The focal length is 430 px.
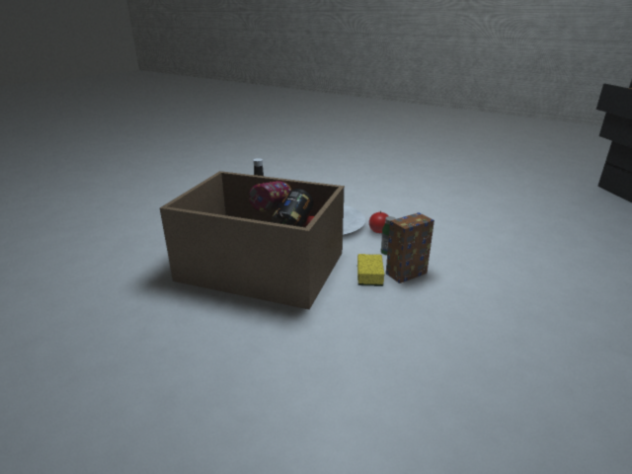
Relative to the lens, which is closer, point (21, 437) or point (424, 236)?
point (21, 437)

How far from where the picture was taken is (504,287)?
45.99 inches

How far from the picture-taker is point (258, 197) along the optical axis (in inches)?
45.15

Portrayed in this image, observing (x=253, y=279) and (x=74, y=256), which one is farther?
(x=74, y=256)

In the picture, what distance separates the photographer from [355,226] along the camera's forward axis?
147.0cm

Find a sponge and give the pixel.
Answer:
(370, 270)

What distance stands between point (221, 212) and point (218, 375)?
24.06 inches

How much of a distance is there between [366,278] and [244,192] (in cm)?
46.8

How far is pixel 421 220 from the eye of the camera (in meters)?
1.15

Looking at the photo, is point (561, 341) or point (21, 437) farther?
point (561, 341)

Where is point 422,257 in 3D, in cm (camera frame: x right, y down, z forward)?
(29.1, 5.5, 119.0)

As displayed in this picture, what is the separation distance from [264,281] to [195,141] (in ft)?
5.33

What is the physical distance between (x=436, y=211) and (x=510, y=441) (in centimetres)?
97.4

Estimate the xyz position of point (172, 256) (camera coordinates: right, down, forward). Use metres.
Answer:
(-0.382, 0.051, 1.156)

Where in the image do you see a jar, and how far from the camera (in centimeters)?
(294, 208), 112.9 centimeters

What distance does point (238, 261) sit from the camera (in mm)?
1089

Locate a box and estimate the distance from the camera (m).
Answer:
[409,247], 1.145 m

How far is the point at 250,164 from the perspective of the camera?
2.10 meters

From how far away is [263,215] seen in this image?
1354 millimetres

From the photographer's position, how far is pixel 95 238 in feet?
4.67
